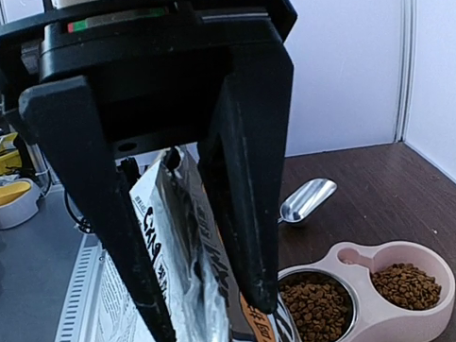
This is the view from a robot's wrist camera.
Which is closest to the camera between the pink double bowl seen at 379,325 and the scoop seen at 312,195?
the pink double bowl

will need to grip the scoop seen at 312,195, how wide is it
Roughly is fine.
~5 cm

